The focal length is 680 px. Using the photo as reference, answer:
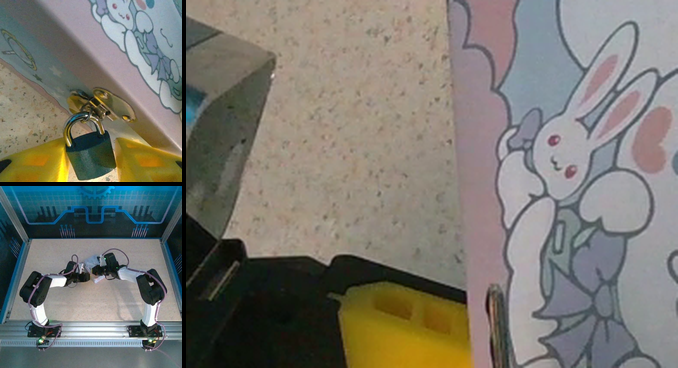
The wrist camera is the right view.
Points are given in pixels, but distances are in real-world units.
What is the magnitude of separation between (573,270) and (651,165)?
0.062ft

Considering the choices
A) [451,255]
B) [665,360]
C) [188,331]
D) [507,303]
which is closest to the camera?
[665,360]

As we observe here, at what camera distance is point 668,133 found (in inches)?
3.42

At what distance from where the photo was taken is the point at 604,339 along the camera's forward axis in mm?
90

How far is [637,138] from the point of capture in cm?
9.0

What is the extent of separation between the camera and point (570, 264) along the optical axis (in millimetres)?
96

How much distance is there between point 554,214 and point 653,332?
24 mm

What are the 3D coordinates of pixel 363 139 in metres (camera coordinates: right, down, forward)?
(-0.028, -0.018, 0.284)

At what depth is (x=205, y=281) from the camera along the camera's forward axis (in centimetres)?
16.2

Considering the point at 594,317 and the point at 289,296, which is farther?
the point at 289,296

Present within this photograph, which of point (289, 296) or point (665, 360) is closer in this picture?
point (665, 360)

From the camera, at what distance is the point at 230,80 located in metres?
0.10

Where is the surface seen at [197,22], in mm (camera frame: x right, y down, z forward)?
(-39, -27, 121)

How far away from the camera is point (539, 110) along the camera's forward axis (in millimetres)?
104

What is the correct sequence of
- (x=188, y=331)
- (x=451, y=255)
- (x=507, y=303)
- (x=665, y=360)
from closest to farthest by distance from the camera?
(x=665, y=360) → (x=507, y=303) → (x=188, y=331) → (x=451, y=255)

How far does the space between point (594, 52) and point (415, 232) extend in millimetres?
156

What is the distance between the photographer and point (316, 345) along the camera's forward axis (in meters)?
0.16

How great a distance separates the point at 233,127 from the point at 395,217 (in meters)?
0.15

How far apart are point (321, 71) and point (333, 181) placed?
0.06 metres

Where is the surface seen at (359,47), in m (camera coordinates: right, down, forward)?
(-0.030, -0.059, 0.301)

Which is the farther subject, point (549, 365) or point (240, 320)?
point (240, 320)

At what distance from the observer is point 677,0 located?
0.09 meters
